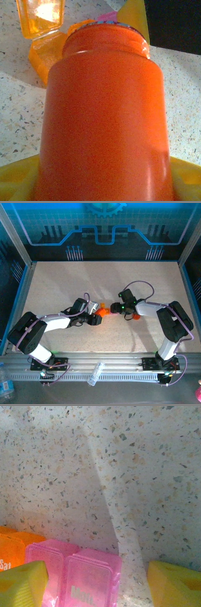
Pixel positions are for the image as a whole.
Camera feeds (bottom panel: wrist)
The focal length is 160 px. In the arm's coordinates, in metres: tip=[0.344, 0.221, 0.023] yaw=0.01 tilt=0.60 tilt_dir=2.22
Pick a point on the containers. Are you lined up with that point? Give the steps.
Containers: pixel (81, 573)
Going straight down, the gripper lands at: (96, 568)
Error right in the picture ~ -0.008 m
Error up in the picture ~ -0.002 m
Picture right, in the arm's axes = (cos(yaw), sin(yaw)) = (cos(0.01), sin(0.01)) = (1.000, 0.010)
Picture up, in the arm's axes = (-sin(yaw), cos(yaw)) = (-0.010, 1.000)
Move = error right * picture right + error up * picture up = -0.008 * (1.000, 0.010) + (-0.002) * (-0.010, 1.000) = (-0.008, -0.002) m
Goal = tip + move = (0.344, 0.221) + (-0.008, -0.002) = (0.336, 0.219) m
Length of the move = sqrt((-0.008)**2 + (-0.002)**2) = 0.008 m
Lined up (within 0.02 m)? 0.008 < 0.02, so yes
